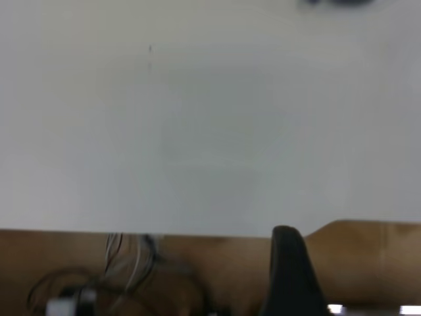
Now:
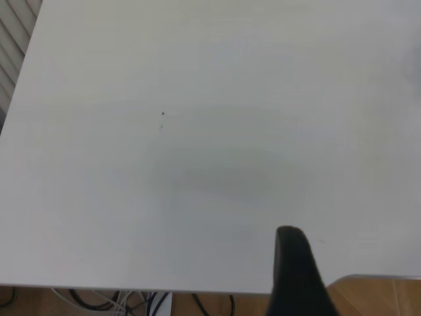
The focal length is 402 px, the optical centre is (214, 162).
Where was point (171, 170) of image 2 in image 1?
[160, 113]
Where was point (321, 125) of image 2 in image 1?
[321, 62]
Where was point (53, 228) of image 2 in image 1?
[42, 174]
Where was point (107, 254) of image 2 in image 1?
[99, 200]
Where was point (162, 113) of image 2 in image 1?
[150, 47]
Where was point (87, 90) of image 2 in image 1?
[64, 18]
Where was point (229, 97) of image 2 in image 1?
[223, 28]
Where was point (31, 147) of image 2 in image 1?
[10, 86]
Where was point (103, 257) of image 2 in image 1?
[96, 204]
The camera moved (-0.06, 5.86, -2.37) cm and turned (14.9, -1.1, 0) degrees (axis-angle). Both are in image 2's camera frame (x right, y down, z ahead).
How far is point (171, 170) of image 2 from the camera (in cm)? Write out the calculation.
Match in image 1: (160, 113)
Lens distortion: small
Corrected for the turn = (160, 113) rotated by (-14.9, 1.1, 0) degrees = (168, 218)
Parallax in y = 218 − 170 = 48 px
Pixels from centre = 218 − 162 = 56 px
Depth = (focal length × move down − pixels from centre × move ahead) / parallax = (402 × 5.86 − 56 × (-2.37)) / 48 = (2355.72 − (-132.72)) / 48 = 2488.44 / 48 = 51.8 cm
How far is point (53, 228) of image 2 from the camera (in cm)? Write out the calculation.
Match in image 1: (42, 174)
Lens distortion: small
Corrected for the turn = (42, 174) rotated by (-14.9, 1.1, 0) degrees = (44, 281)
Parallax in y = 281 − 228 = 53 px
Pixels from centre = 281 − 162 = 119 px
Depth = (focal length × move down − pixels from centre × move ahead) / parallax = (402 × 5.86 − 119 × (-2.37)) / 53 = (2355.72 − (-282.03)) / 53 = 2637.75 / 53 = 49.8 cm
